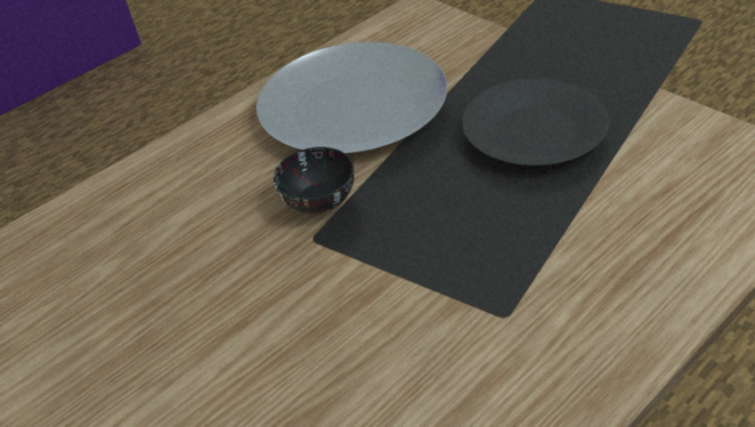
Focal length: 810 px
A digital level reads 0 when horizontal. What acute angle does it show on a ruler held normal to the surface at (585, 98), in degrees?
about 62 deg

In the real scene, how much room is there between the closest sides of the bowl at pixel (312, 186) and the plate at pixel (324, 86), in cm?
about 1.7 cm

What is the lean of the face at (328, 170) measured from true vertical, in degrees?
about 36 deg

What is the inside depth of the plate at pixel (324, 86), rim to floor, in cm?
about 2.4 cm

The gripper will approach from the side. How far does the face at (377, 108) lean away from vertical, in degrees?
about 90 deg

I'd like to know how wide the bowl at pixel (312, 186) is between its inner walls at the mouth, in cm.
about 9.5 cm

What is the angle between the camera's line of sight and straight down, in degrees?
about 48 deg

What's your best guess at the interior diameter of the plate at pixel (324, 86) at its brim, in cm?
about 26.6 cm

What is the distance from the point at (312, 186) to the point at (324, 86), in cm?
about 22.9 cm

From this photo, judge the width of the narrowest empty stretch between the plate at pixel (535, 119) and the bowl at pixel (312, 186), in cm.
about 15.6 cm

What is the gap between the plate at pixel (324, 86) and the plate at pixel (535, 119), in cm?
about 3.2 cm

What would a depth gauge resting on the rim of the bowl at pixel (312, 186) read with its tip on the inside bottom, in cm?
about 4.2 cm

